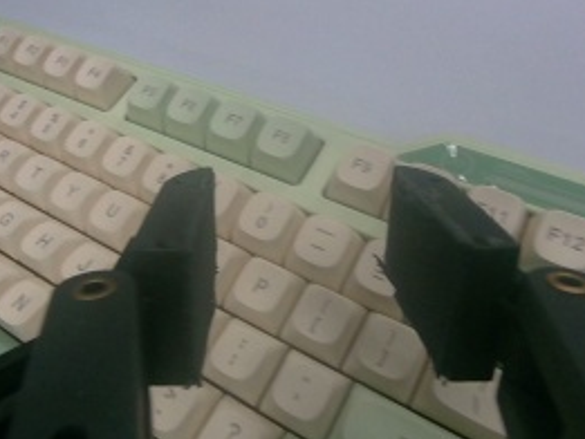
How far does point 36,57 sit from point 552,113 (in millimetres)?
214

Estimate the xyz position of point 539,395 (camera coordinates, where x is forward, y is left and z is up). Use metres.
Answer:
(0.070, -0.035, -0.025)

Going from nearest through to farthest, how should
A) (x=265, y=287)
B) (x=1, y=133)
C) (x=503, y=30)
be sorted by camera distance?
(x=265, y=287) < (x=1, y=133) < (x=503, y=30)

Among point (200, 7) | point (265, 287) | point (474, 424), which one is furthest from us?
point (200, 7)

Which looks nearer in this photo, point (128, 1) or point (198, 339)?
point (198, 339)

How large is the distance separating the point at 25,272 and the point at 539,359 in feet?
0.476

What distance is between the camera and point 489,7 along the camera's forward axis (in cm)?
24.5

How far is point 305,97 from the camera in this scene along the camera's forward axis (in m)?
0.222

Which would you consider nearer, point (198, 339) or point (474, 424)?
point (198, 339)

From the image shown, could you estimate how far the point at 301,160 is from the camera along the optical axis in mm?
156

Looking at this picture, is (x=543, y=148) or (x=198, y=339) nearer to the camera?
(x=198, y=339)

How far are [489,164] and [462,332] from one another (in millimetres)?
86

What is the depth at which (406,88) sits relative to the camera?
0.219 metres

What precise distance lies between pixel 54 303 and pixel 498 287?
0.066 meters

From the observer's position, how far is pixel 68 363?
0.186 ft

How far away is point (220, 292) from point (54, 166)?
80mm

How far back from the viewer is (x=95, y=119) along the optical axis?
0.184m

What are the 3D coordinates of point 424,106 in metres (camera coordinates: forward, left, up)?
(0.213, -0.057, 0.049)

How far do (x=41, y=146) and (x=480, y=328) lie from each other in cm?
16.3

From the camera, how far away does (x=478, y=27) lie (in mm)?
237

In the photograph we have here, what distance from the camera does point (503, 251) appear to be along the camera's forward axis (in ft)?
0.245

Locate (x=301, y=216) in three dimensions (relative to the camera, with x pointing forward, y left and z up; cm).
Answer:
(14.5, -0.2, 0.1)

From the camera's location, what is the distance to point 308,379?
0.397 ft
